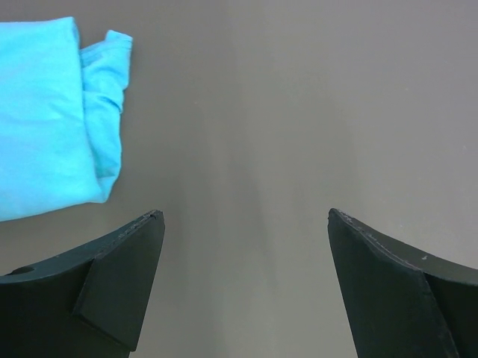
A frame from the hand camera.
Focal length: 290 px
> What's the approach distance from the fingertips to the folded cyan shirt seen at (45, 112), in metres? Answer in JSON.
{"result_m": 0.131}
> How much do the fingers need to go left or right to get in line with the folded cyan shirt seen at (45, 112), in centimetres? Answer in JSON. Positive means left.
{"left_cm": 18.0}
